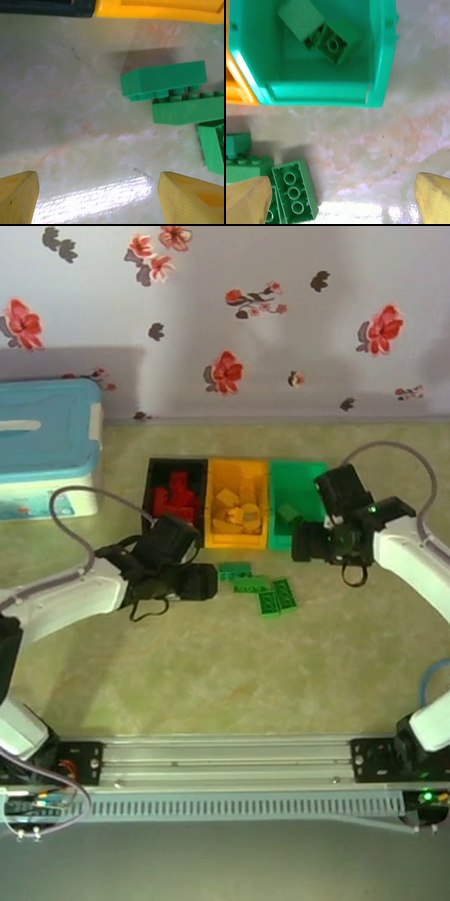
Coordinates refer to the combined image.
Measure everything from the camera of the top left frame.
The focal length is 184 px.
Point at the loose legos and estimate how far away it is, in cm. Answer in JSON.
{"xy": [163, 79], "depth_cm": 14.0}
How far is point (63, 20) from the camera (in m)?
0.150
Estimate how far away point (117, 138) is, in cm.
16.3
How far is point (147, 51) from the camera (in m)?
0.171
